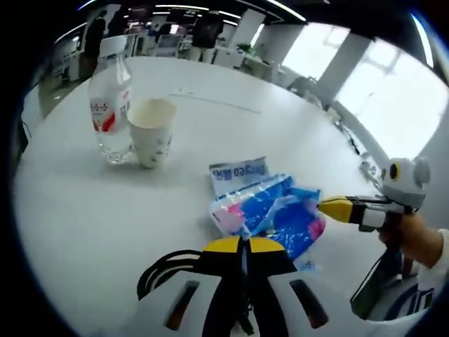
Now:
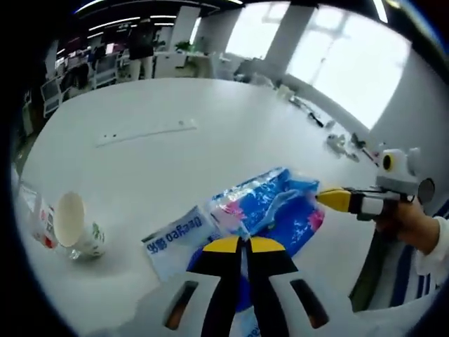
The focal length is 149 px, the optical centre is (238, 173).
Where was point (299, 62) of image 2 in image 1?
[349, 92]
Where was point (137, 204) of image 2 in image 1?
[207, 143]
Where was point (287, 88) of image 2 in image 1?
[335, 112]
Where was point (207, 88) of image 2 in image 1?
[268, 89]
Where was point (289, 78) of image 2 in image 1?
[337, 105]
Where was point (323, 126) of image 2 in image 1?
[359, 154]
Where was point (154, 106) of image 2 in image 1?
[225, 86]
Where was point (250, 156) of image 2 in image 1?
[301, 148]
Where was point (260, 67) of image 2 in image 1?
[313, 87]
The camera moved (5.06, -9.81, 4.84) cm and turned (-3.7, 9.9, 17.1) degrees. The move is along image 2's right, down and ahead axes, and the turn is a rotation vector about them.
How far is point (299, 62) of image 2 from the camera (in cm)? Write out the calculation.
In image 1: (349, 92)
Lens distortion: too large to triangulate
Depth by eye ≈ 183.9 cm
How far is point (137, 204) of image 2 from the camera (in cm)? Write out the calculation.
In image 1: (207, 143)
Lens distortion: too large to triangulate
Depth by eye ≈ 20.5 cm
